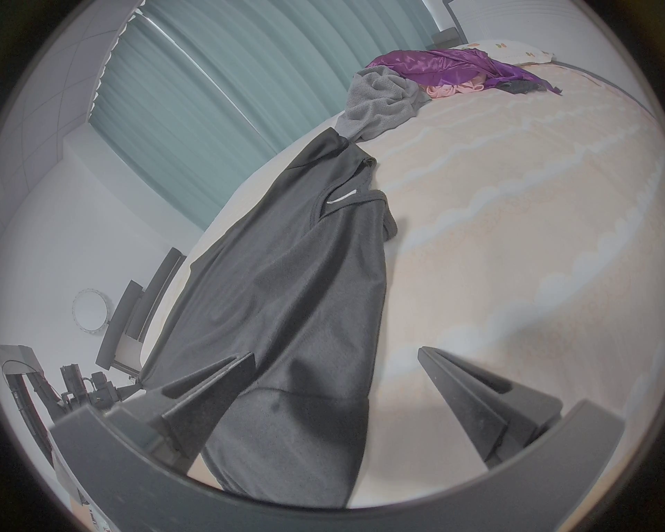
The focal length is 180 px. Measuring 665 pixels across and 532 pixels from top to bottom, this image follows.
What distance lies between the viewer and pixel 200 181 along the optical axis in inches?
65.28

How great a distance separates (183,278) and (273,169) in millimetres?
555

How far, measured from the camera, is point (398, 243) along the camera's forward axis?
128 millimetres

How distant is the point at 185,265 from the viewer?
69.6cm

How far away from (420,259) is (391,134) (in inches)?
10.02

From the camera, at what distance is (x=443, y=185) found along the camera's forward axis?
0.431 ft

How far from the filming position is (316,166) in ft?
1.040

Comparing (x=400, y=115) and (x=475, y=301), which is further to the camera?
(x=400, y=115)

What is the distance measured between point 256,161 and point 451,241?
1.911 meters

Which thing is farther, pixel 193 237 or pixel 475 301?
pixel 193 237

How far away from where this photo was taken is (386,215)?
128 millimetres

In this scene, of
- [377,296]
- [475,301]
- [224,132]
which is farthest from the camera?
[224,132]

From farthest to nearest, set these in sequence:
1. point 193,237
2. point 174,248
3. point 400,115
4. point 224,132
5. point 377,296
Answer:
point 193,237 → point 174,248 → point 224,132 → point 400,115 → point 377,296

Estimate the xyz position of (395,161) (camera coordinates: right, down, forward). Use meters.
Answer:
(0.077, -0.128, 0.194)

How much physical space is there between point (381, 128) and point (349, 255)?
0.278 meters

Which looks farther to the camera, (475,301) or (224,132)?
(224,132)

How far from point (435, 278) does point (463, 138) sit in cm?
18.1

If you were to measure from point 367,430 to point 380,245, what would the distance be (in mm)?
112

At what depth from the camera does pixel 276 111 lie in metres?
1.145

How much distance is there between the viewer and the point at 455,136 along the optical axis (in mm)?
157

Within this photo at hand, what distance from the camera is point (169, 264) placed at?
1729 mm

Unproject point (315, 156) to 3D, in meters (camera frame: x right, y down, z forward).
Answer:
(-0.032, -0.210, 0.310)

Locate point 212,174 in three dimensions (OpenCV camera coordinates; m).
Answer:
(-1.311, -1.001, 1.603)
